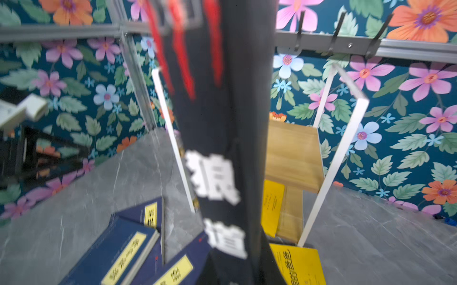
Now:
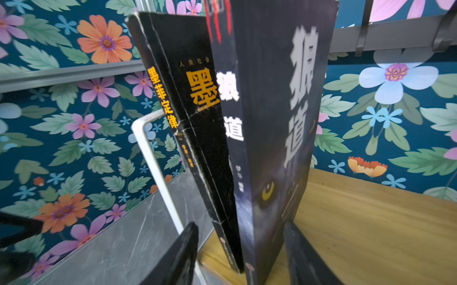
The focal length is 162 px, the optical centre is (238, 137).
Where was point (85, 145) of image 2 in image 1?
[52, 102]
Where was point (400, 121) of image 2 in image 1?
[290, 88]
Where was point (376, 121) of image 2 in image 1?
[280, 88]
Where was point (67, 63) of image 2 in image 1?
[28, 20]
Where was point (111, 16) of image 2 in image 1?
out of view
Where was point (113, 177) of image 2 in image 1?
[81, 134]
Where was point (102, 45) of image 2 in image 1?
[63, 5]
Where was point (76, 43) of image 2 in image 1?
[36, 1]
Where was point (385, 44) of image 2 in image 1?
[278, 43]
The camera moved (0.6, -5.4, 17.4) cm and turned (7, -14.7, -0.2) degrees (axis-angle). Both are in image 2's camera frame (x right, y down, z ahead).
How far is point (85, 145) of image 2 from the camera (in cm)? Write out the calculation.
In image 1: (52, 102)
Lens distortion: small
Corrected for the turn = (52, 102) rotated by (-7, 14.7, 0.2) degrees = (130, 127)
Parallax in x = 130 − 85 = 45 px
Pixels from centre = 130 − 238 = -108 px
Depth = (focal length × move right − pixels from centre × move ahead) ÷ parallax = (162 × 0.6 − (-108) × 17.4) ÷ 45 = (97.2 − (-1879.2)) ÷ 45 = 1976.4 ÷ 45 = 43.9 cm
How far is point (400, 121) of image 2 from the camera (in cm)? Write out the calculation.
In image 1: (290, 88)
Lens distortion: small
Corrected for the turn = (290, 88) rotated by (-7, 14.7, 0.2) degrees = (339, 105)
Parallax in x = 339 − 400 = -61 px
Pixels from centre = 339 − 238 = 101 px
Depth = (focal length × move right − pixels from centre × move ahead) ÷ parallax = (162 × 0.6 − 101 × 17.4) ÷ (-61) = (97.2 − 1757.4) ÷ (-61) = -1660.2 ÷ (-61) = 27.2 cm
